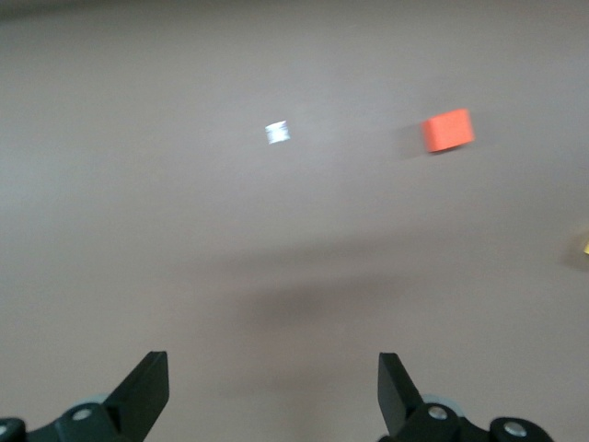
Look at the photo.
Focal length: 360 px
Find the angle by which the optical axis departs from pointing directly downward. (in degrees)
7
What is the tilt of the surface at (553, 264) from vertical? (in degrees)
90
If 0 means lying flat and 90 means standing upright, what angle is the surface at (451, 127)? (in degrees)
2
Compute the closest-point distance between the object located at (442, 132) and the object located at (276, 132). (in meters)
0.203
